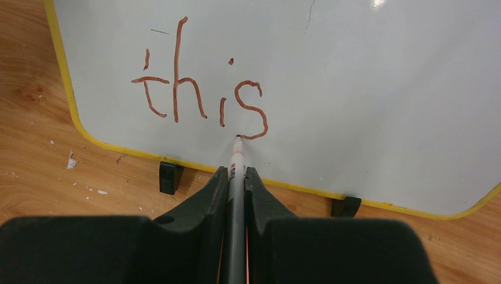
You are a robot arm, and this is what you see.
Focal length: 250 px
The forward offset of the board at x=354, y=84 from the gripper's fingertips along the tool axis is 52 mm.
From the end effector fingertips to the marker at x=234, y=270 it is 69 mm.
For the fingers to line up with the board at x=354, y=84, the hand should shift 74 mm to the right.
